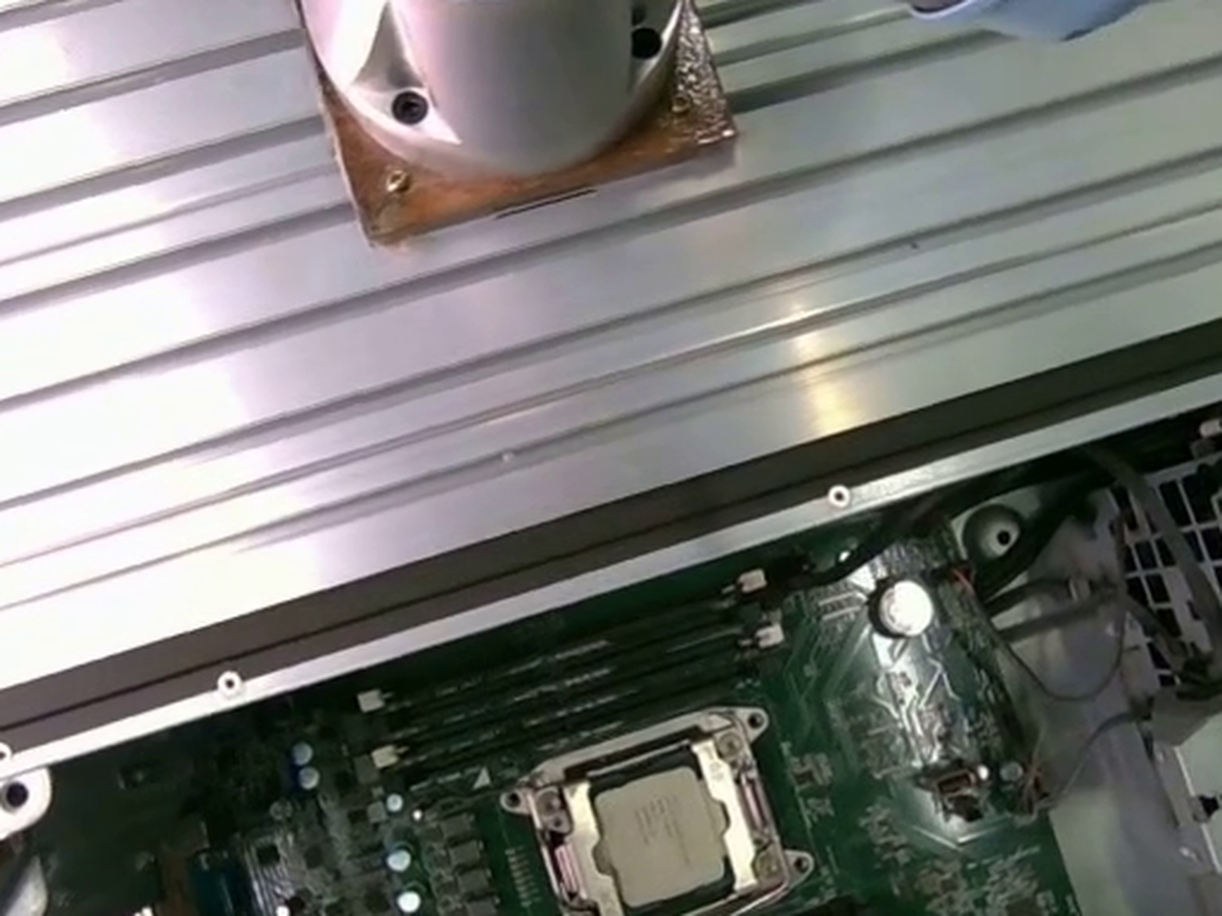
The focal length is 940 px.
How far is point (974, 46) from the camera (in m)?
0.398
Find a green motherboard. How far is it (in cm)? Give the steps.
Pixel: (368, 831)
Endpoints: (181, 903), (1046, 821)
Size in pixels = √((1046 - 181)² + (903 - 821)²) = 869 px
Actual size ≈ 31.6 cm
Distance = focal length × actual size / size in pixels = 940 × 31.6 / 869 = 34.2 cm
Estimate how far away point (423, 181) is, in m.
0.378
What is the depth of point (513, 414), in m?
0.383
